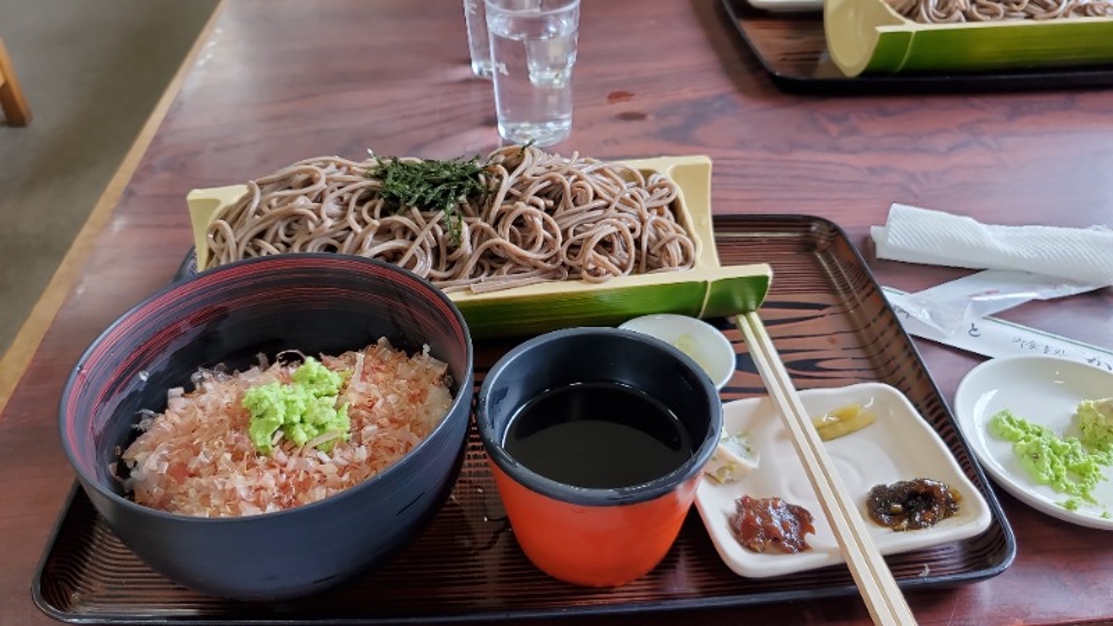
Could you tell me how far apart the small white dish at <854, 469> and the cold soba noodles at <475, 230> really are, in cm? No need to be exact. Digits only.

20

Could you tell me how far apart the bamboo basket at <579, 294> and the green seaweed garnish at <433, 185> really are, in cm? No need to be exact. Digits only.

10

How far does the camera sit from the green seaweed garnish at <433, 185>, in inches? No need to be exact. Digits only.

19

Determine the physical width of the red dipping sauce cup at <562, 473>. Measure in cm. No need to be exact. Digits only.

9

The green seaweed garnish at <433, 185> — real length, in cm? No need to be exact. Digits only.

6

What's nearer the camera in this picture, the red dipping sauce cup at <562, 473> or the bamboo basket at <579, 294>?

red dipping sauce cup

